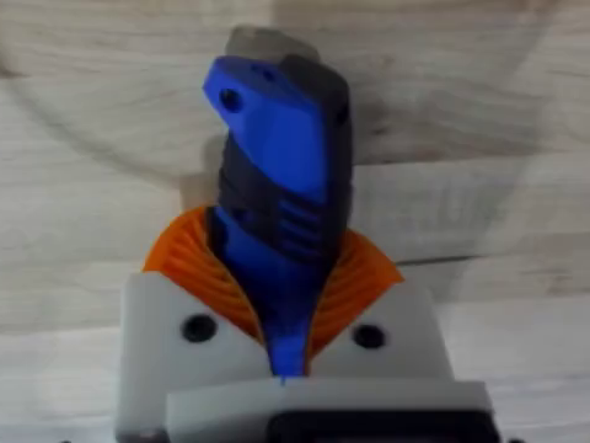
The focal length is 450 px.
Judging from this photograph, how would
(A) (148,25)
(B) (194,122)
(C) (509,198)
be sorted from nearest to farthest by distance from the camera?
(A) (148,25) < (B) (194,122) < (C) (509,198)

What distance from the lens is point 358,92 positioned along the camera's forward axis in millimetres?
167

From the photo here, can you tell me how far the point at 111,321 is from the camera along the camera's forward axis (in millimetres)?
237

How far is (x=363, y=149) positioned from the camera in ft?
0.600

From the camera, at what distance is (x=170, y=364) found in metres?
0.119

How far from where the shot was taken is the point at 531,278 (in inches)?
9.42

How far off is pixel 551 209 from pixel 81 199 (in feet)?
0.688

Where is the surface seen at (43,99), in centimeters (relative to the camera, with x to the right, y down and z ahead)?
(-9.1, -4.4, 16.0)

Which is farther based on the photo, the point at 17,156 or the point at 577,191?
the point at 577,191

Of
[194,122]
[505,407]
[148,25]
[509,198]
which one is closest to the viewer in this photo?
[148,25]

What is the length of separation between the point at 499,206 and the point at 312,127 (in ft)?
0.350

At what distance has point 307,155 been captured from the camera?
0.153 m

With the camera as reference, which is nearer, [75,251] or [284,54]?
[284,54]

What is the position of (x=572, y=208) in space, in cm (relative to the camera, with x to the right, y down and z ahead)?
(12.8, -0.6, 21.1)

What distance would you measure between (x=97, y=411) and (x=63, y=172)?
0.599ft

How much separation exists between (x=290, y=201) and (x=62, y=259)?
0.122 meters

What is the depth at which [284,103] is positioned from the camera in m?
0.149

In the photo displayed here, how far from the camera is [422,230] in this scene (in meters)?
0.213

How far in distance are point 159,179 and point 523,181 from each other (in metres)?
0.156

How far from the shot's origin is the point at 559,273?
23.8cm

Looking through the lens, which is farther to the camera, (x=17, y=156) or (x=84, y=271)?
(x=84, y=271)

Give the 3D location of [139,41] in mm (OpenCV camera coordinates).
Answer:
(-53, -61, 150)

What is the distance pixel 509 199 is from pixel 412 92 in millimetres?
74
